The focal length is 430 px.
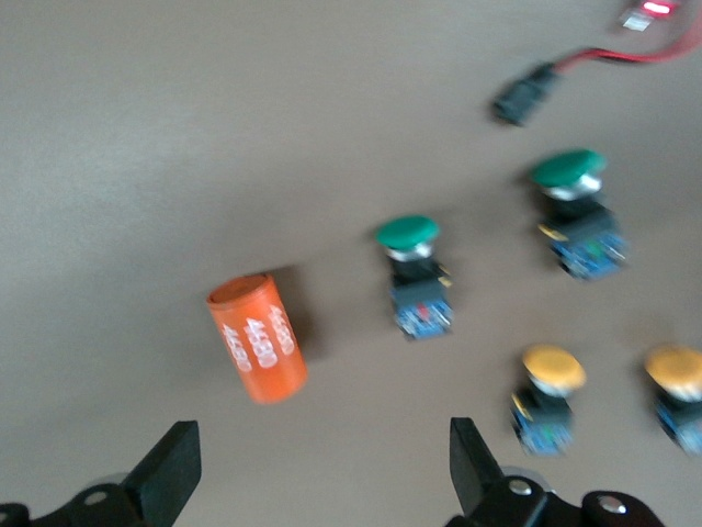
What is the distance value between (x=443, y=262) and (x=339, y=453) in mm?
188

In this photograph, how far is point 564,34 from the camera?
247 millimetres

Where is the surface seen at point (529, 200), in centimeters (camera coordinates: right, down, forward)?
(11.7, -4.5, 28.4)

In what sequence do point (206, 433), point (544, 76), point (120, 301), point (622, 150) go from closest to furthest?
1. point (544, 76)
2. point (622, 150)
3. point (120, 301)
4. point (206, 433)

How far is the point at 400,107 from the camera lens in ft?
0.857

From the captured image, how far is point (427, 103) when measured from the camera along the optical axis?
26.0 centimetres

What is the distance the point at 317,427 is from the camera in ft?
1.149

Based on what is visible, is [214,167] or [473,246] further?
[473,246]

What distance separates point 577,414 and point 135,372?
0.358m

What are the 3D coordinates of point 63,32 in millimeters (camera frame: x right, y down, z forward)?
(-169, -137, 244)

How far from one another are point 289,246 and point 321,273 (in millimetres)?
30

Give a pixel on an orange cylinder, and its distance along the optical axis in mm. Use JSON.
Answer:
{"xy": [258, 337], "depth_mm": 274}

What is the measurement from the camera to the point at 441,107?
10.29 inches

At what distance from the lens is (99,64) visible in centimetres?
25.1

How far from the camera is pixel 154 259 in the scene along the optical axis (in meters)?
0.297

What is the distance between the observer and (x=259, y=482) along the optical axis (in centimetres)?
37.1

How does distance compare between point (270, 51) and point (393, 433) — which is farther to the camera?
point (393, 433)

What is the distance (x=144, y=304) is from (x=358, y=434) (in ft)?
0.647
